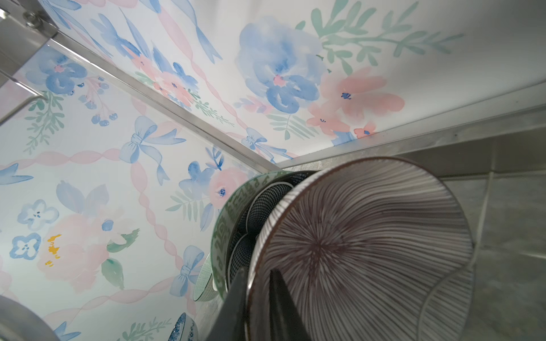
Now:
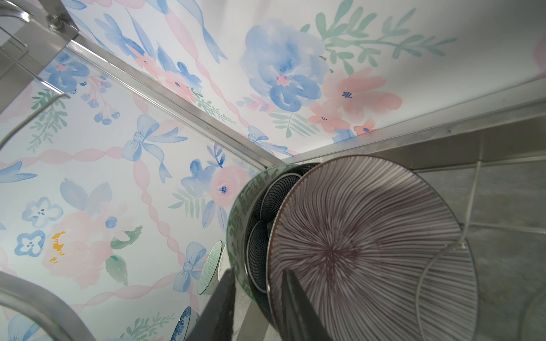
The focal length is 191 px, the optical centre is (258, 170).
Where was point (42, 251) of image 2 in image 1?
[37, 254]
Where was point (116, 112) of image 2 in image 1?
[114, 113]
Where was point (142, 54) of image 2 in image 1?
[138, 54]
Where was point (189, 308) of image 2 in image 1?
[184, 314]
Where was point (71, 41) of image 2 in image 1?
[50, 40]
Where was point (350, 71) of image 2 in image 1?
[349, 71]
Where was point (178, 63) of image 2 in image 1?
[174, 64]
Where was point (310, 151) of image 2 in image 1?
[309, 153]
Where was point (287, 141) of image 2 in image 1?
[286, 144]
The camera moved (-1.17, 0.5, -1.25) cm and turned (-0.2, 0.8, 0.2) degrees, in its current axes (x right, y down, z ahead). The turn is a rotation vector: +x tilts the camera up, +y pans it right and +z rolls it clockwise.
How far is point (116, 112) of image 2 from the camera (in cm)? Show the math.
Match in image 1: (114, 113)
Lens distortion: small
With the camera's turn undone = (114, 113) rotated by (0.2, -0.8, -0.2) degrees = (109, 112)
Parallax in x = 109 - 116 = -7 px, too small to triangulate
Estimated depth: about 57.7 cm
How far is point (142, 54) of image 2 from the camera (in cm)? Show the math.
Match in image 1: (138, 54)
Lens distortion: small, but non-square pixels can throw off triangulation
Estimated depth: about 45.1 cm
